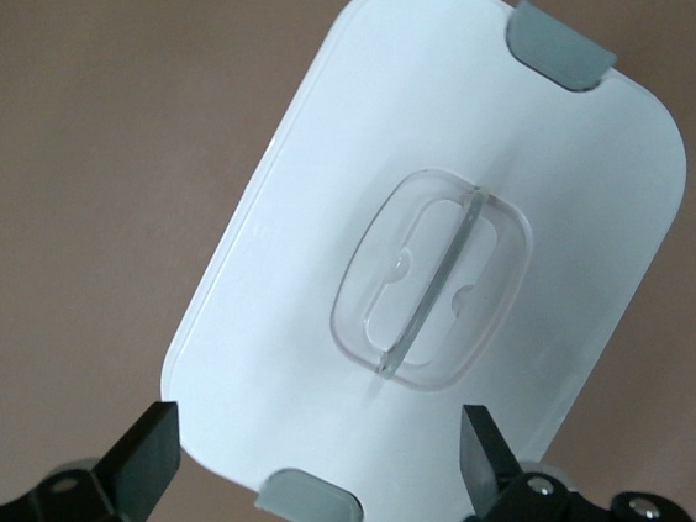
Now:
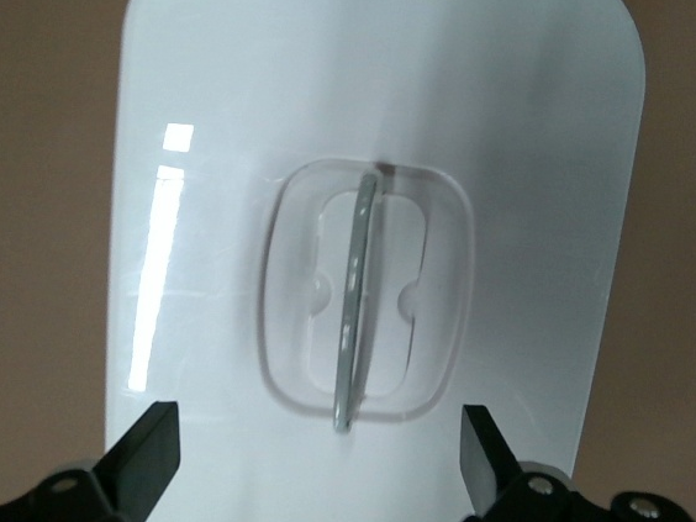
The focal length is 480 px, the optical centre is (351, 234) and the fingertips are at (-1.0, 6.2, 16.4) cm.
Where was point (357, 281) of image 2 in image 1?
[436, 274]
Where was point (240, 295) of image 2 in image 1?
[339, 246]
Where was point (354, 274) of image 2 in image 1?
[438, 267]
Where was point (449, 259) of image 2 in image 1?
[501, 280]
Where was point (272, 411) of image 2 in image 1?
[325, 346]
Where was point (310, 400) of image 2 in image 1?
[355, 349]
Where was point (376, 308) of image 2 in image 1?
[436, 297]
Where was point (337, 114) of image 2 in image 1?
[465, 142]
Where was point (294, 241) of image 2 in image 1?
[395, 220]
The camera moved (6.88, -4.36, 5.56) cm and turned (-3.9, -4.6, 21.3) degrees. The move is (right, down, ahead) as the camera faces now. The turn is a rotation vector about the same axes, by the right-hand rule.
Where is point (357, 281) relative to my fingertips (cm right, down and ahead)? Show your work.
In image 1: (436, 274)
Lens distortion: small
With the camera's turn undone = (436, 274) rotated by (3.9, 4.6, -21.3) degrees = (478, 201)
Parallax in x = 478 - 357 = 121 px
Pixels from centre = 478 - 351 = 127 px
Depth = (focal length · move right - pixels from centre · move ahead) / parallax = (480 · 6.88 - 127 · 5.56) / 121 = (3302.4 - 706.12) / 121 = 2596.28 / 121 = 21.5 cm
Right of the camera = (x - centre x) · depth / focal length = (357 - 351) · 21.5 / 480 = 0.3 cm
Down from the camera = (y - centre y) · depth / focal length = (281 - 234) · 21.5 / 480 = 2.1 cm
Offset = (right, down, depth) - fingertips = (0.3, 2.1, 21.5) - (-1.0, 6.2, 16.4) = (1.3, -4.1, 5.1) cm
Is that point where the fingertips would close? no
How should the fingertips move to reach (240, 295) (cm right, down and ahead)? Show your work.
In image 1: (339, 246)
Lens distortion: small
With the camera's turn undone = (339, 246) rotated by (3.9, 4.6, -21.3) degrees = (376, 210)
Parallax in x = 376 - 240 = 136 px
Pixels from centre = 376 - 351 = 25 px
Depth = (focal length · move right - pixels from centre · move ahead) / parallax = (480 · 6.88 - 25 · 5.56) / 136 = (3302.4 - 139) / 136 = 3163.4 / 136 = 23.3 cm
Right of the camera = (x - centre x) · depth / focal length = (240 - 351) · 23.3 / 480 = -5.4 cm
Down from the camera = (y - centre y) · depth / focal length = (295 - 234) · 23.3 / 480 = 3.0 cm
Offset = (right, down, depth) - fingertips = (-5.4, 3.0, 23.3) - (-1.0, 6.2, 16.4) = (-4.4, -3.2, 6.9) cm
Is that point where the fingertips would close? no
